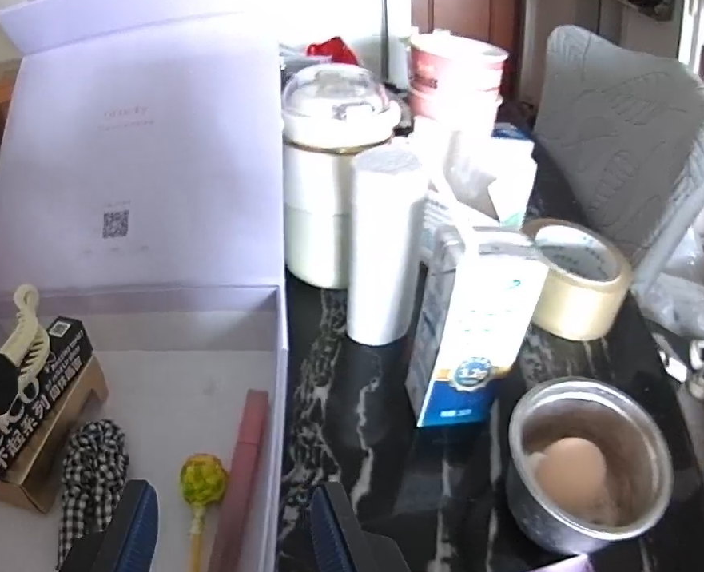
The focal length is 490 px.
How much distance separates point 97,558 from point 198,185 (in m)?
0.268

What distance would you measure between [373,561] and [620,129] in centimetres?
64.6

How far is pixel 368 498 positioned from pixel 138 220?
0.226 metres

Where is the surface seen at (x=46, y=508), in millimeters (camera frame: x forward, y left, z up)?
(215, 167, -123)

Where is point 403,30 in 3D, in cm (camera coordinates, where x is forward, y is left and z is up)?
(85.4, -12.3, 48.7)

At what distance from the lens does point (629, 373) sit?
34.7 cm

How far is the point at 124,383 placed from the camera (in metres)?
0.300

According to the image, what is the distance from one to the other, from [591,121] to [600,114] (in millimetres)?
19

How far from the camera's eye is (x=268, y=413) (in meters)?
0.282

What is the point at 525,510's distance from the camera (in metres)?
0.223

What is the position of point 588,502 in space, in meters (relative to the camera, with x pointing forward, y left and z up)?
(0.225, -0.134, -0.107)

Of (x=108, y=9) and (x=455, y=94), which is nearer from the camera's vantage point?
(x=108, y=9)

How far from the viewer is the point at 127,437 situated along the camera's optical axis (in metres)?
0.267

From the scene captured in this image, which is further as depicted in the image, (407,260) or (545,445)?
(407,260)

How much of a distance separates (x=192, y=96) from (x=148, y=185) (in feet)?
0.247

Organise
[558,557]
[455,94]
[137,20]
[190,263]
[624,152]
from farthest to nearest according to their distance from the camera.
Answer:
1. [624,152]
2. [455,94]
3. [137,20]
4. [190,263]
5. [558,557]

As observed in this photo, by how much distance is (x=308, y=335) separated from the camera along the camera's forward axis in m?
0.353

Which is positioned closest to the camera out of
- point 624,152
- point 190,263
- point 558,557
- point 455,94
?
point 558,557

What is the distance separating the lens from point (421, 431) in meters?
0.292

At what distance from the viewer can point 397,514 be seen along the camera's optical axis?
247 mm

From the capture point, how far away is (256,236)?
0.305m

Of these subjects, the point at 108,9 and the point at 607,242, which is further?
the point at 607,242

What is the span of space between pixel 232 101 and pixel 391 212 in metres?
0.139
